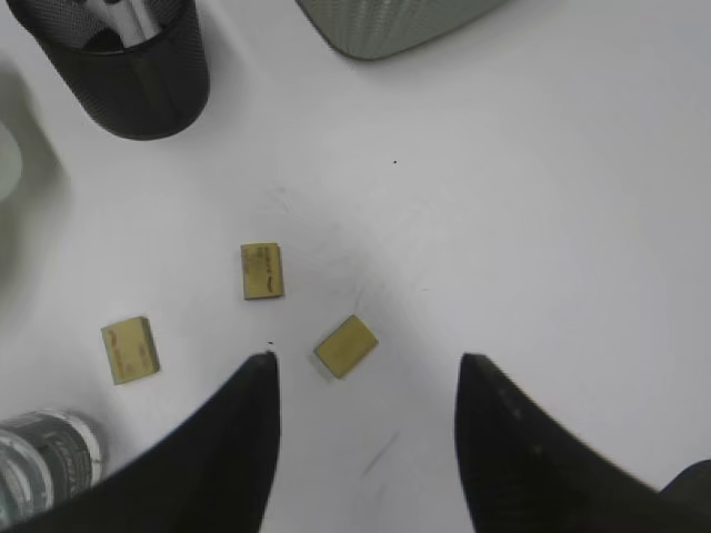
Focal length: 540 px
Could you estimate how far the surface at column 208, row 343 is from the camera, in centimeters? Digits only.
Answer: 31.0
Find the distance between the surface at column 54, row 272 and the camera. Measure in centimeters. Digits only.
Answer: 30.4
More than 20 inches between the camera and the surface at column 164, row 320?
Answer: no
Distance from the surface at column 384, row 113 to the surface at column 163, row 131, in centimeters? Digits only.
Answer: 13.8
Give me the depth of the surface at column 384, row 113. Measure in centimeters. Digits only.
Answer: 35.8
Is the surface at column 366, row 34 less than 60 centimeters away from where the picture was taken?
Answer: yes
